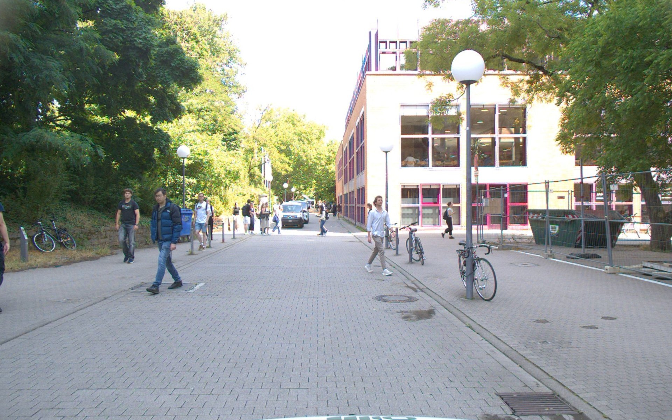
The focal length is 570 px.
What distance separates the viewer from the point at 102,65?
15.8 meters

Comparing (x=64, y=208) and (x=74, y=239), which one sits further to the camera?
(x=64, y=208)

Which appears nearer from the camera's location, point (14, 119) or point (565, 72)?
point (565, 72)

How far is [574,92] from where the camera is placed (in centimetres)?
1388

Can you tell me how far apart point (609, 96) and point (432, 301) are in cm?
751

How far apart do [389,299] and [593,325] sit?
3492 mm

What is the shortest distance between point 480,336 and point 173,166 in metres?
28.2

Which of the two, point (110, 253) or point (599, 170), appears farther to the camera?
point (110, 253)

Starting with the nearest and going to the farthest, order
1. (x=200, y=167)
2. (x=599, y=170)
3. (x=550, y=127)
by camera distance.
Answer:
1. (x=599, y=170)
2. (x=550, y=127)
3. (x=200, y=167)

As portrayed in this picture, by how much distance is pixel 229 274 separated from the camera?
13.1 meters

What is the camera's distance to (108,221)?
19937 mm

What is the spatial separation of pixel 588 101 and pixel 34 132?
14.8 metres

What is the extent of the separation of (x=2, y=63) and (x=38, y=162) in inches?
222

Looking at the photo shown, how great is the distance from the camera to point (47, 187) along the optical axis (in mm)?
16229

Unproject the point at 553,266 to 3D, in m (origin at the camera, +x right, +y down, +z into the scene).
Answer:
(5.13, 1.37, 13.68)

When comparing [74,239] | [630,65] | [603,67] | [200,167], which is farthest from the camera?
[200,167]

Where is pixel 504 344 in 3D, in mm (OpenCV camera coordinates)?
(1860, 1502, 6461)

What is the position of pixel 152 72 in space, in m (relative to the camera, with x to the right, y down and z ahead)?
(-6.69, -4.51, 20.03)

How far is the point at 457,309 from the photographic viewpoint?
8.76 metres

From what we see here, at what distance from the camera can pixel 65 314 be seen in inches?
311

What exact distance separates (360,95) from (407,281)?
28713 millimetres

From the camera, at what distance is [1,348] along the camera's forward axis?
6.14 metres

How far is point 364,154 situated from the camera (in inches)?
1574
